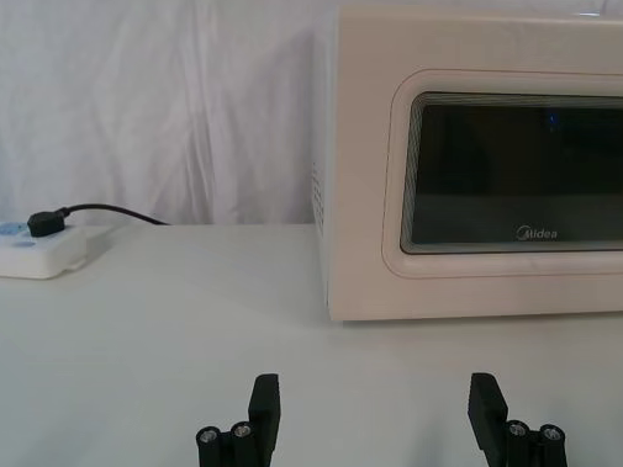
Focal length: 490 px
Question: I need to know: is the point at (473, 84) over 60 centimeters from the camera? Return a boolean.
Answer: False

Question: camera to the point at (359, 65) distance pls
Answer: 32 centimeters.

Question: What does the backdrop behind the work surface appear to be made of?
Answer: The backdrop appears to be made of thin, wrinkled white fabric.

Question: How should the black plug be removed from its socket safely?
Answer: One should grip the body of the plug firmly and pull it straight out, rather than tugging on the cord.

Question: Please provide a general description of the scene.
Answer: A pale Midea appliance resembling a microwave oven stands at the right of a white surface, while a white power strip with a black plug lies at the left. White fabric hangs in the background, and two black gripper fingers are visible at the bottom of the view.

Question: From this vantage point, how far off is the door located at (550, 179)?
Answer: 37 centimeters.

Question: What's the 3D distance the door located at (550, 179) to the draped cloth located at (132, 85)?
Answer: 50 centimeters.

